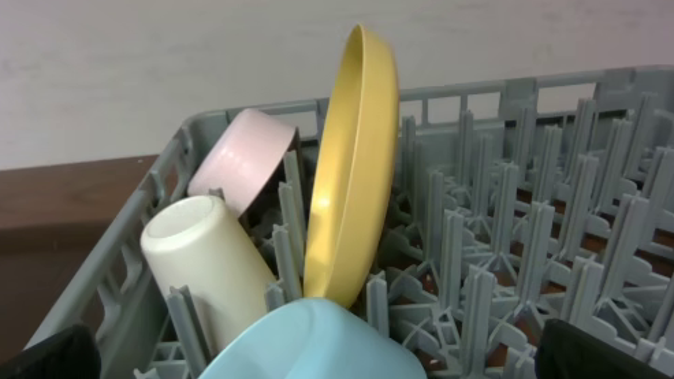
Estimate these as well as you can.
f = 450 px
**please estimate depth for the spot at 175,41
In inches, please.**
21.6 in

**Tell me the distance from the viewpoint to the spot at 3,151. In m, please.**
0.610 m

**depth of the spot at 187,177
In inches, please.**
15.6 in

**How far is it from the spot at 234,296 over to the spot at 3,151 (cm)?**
56.3 cm

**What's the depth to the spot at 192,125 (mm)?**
425 mm

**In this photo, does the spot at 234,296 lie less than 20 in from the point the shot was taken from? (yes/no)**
Yes

